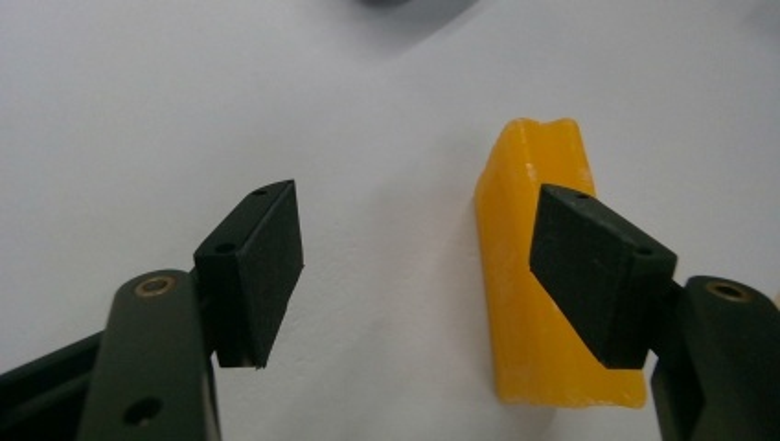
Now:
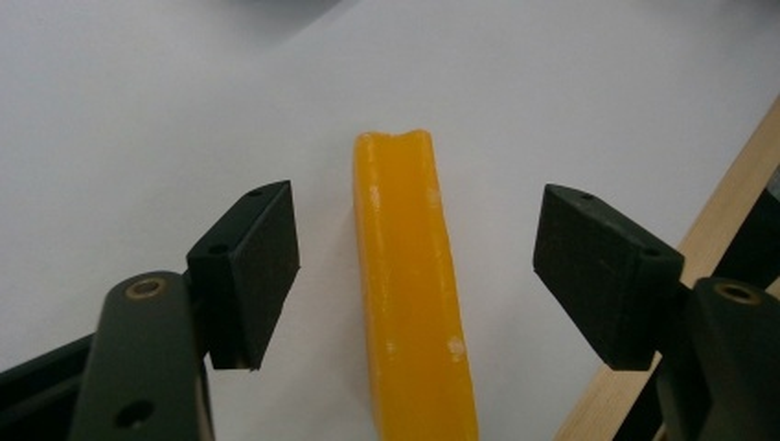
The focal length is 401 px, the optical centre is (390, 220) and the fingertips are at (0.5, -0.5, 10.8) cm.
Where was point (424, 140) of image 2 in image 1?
[571, 127]
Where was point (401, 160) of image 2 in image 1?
[551, 144]
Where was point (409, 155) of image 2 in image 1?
[558, 139]
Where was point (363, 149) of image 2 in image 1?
[516, 132]
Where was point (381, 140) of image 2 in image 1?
[532, 126]
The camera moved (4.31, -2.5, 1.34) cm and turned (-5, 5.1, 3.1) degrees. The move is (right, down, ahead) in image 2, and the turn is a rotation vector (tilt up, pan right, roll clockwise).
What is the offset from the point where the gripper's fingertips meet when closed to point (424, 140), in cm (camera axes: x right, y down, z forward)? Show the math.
Match in image 1: (571, 127)
Lens distortion: small
Corrected for the turn = (571, 127) rotated by (5, -5.1, -3.1) degrees = (527, 85)
Shift in x = 527 - 424 = 103 px
Pixels from centre = 527 - 390 = 137 px
Depth = (focal length * move right - pixels from centre * move ahead) / shift = (401 * 4.31 - 137 * 1.34) / 103 = (1728.31 - 183.58) / 103 = 1544.73 / 103 = 15.0 cm
Right of the camera = (x - centre x) * depth / focal length = (424 - 390) * 15.0 / 401 = 1.3 cm
Down from the camera = (y - centre y) * depth / focal length = (140 - 220) * 15.0 / 401 = -3.0 cm
Offset = (right, down, depth) - fingertips = (1.3, -3.0, 15.0) - (0.5, -0.5, 10.8) = (0.8, -2.5, 4.2) cm
Between the fingers? no
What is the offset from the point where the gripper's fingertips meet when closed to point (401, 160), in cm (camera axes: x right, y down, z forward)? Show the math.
Match in image 1: (551, 144)
Lens distortion: small
Corrected for the turn = (551, 144) rotated by (5, -5.1, -3.1) degrees = (509, 102)
Shift in x = 509 - 401 = 108 px
Pixels from centre = 509 - 390 = 119 px
Depth = (focal length * move right - pixels from centre * move ahead) / shift = (401 * 4.31 - 119 * 1.34) / 108 = (1728.31 - 159.46) / 108 = 1568.85 / 108 = 14.5 cm
Right of the camera = (x - centre x) * depth / focal length = (401 - 390) * 14.5 / 401 = 0.4 cm
Down from the camera = (y - centre y) * depth / focal length = (160 - 220) * 14.5 / 401 = -2.2 cm
Offset = (right, down, depth) - fingertips = (0.4, -2.2, 14.5) - (0.5, -0.5, 10.8) = (-0.1, -1.7, 3.7) cm
Between the fingers? no
